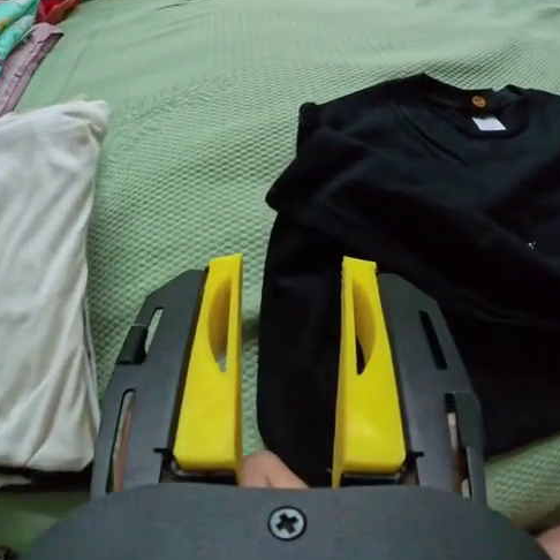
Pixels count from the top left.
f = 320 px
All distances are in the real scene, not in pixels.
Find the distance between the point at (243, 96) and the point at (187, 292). About 28.4 cm
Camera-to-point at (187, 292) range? About 10.1 cm
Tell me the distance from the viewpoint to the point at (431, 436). About 6.5 cm
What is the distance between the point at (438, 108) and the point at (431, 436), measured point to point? About 33.8 cm
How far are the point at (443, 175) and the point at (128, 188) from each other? About 27.9 cm
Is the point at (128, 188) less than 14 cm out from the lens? No
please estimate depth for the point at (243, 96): About 30.7 cm
